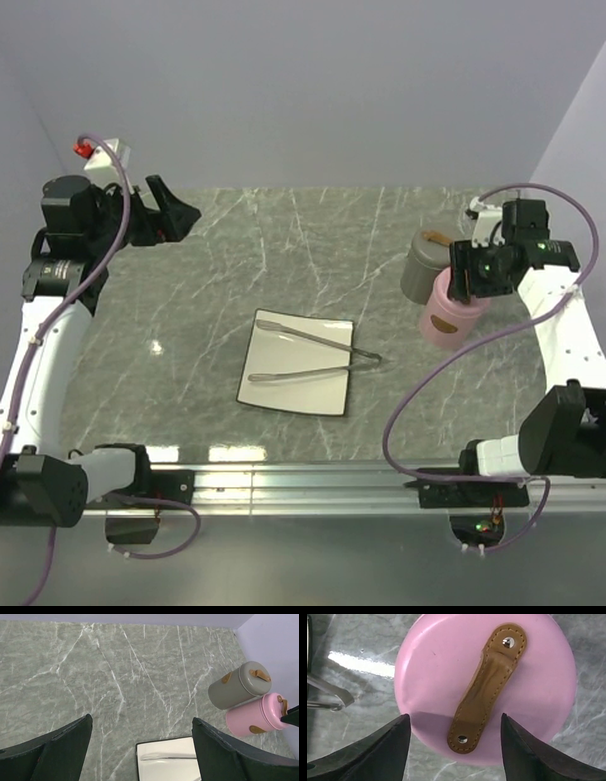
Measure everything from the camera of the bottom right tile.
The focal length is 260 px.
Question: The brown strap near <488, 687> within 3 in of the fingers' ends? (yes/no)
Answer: yes

